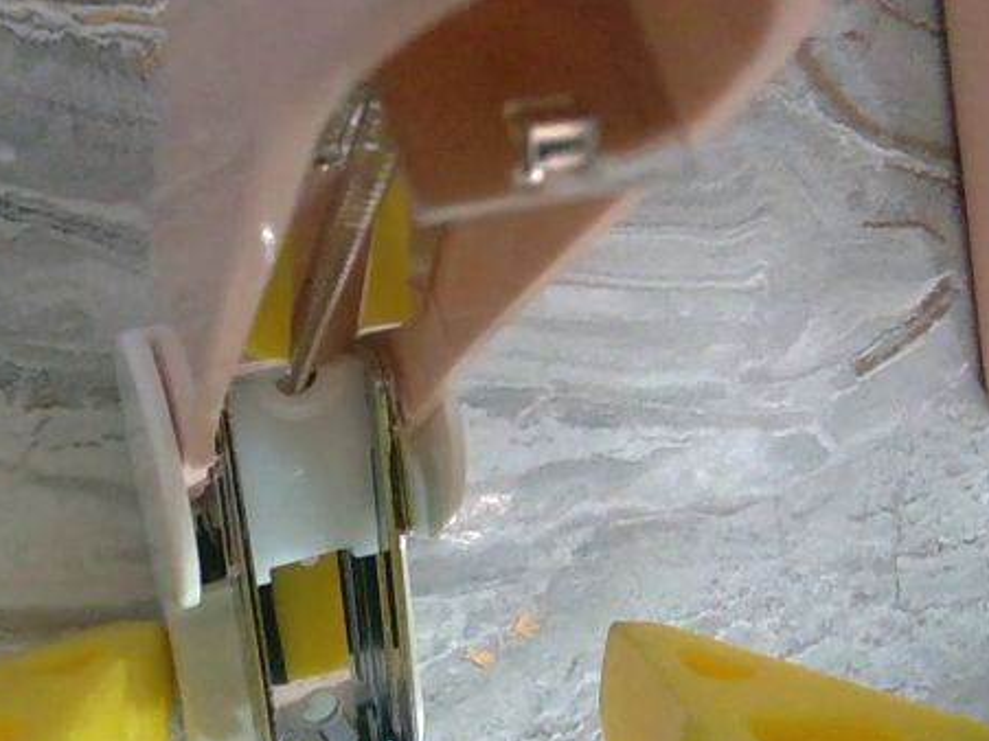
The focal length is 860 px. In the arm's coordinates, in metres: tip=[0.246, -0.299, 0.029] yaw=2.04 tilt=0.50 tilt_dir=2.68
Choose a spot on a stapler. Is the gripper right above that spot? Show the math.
Stapler: pixel (299, 544)
Going straight down, the gripper lands at: (386, 671)
Gap right in the picture: about -0.012 m
Gap up in the picture: about 0.018 m
Picture right, in the arm's axes = (cos(yaw), sin(yaw)) = (cos(2.04), sin(2.04)) = (-0.452, 0.892)
Picture up, in the arm's axes = (-sin(yaw), cos(yaw)) = (-0.892, -0.452)
Move = gap right * picture right + gap up * picture up = -0.012 * (-0.452, 0.892) + 0.018 * (-0.892, -0.452) = (-0.011, -0.019) m
New position = tip + move = (0.246, -0.299) + (-0.011, -0.019) = (0.235, -0.318) m
Distance to move = sqrt((-0.011)^2 + (-0.019)^2) = 0.022 m
Lined up (within 0.02 m)? 0.022 >= 0.02, so no
